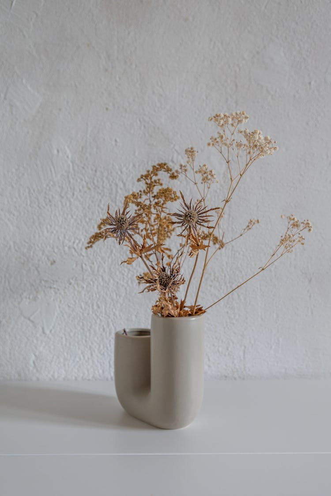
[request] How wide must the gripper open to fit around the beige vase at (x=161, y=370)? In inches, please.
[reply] Around 5 inches across.
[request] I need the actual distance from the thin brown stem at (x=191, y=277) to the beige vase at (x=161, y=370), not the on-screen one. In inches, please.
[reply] Roughly 6 inches in a straight line.
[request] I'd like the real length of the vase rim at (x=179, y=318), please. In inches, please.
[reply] close to 3 inches
